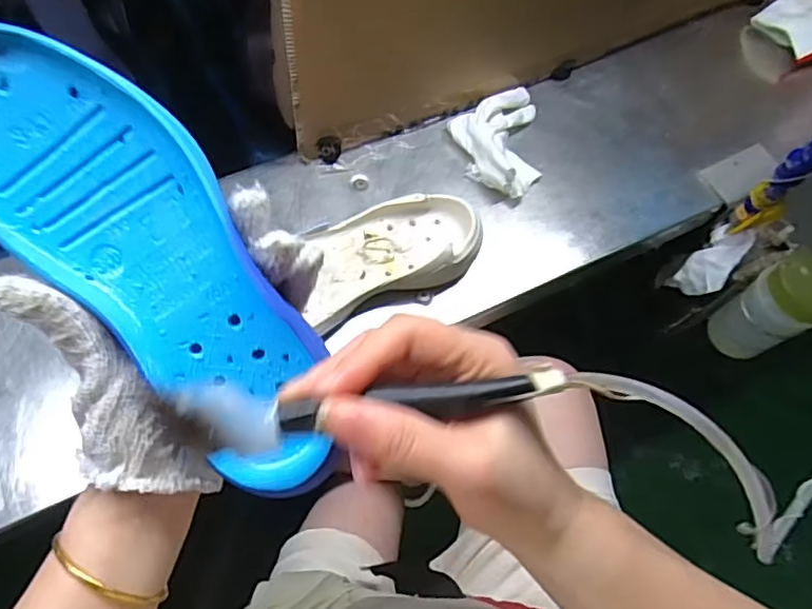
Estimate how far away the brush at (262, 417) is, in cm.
24.1
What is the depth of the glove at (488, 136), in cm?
63.3
